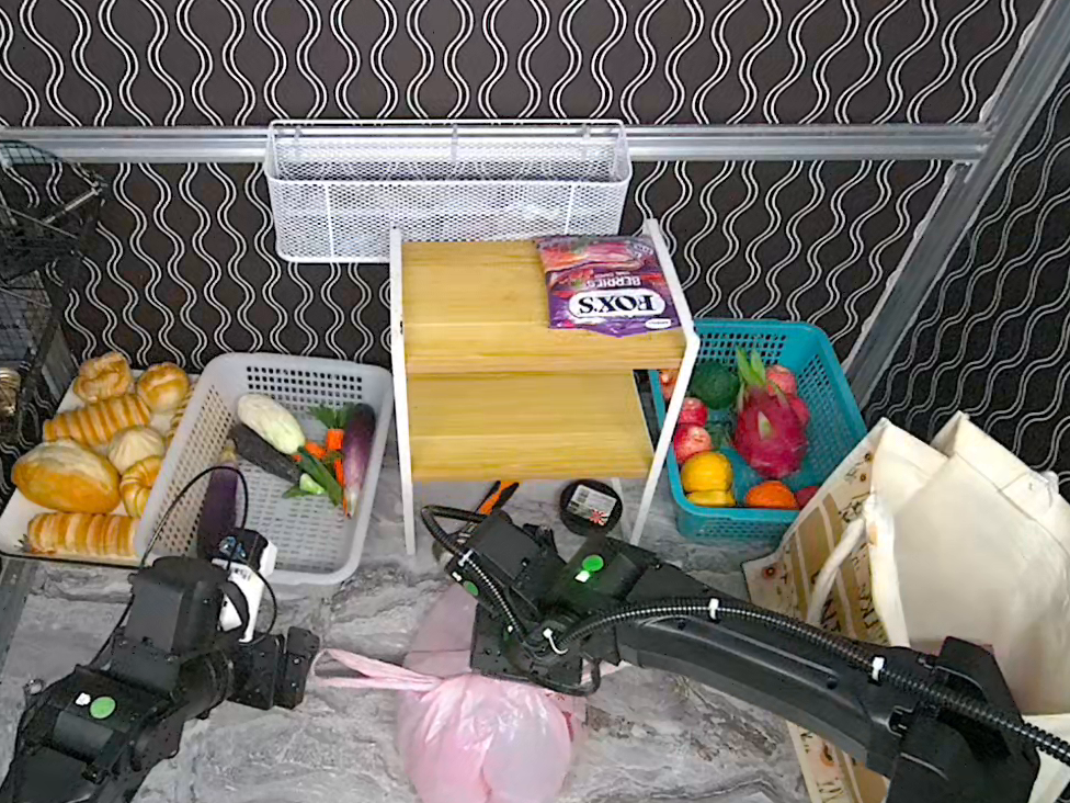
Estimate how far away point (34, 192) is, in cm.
102.1
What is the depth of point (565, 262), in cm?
84.8
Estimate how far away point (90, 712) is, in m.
0.529
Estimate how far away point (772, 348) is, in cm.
118.5
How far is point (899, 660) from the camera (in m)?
0.479
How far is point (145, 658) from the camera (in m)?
0.577
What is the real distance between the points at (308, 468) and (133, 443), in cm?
23.9
